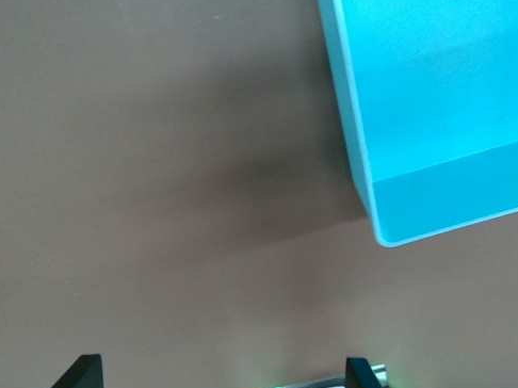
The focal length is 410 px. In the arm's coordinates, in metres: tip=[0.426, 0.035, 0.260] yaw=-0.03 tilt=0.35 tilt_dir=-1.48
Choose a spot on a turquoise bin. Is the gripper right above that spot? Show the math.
Turquoise bin: pixel (462, 59)
Going straight down, the gripper lands at: (227, 158)
Gap right in the picture ≈ 0.214 m
Gap up in the picture ≈ 0.088 m
Picture right, in the arm's axes = (cos(yaw), sin(yaw)) = (cos(-0.03), sin(-0.03)) = (1.000, -0.030)
Picture up, in the arm's axes = (-sin(yaw), cos(yaw)) = (0.030, 1.000)
Move = gap right × picture right + gap up × picture up = 0.214 × (1.000, -0.030) + 0.088 × (0.030, 1.000) = (0.217, 0.082) m
New position = tip + move = (0.426, 0.035) + (0.217, 0.082) = (0.643, 0.117) m
Distance to move = √(0.217² + 0.082²) = 0.232 m
Lined up (within 0.02 m)? 0.232 ≥ 0.02, so no
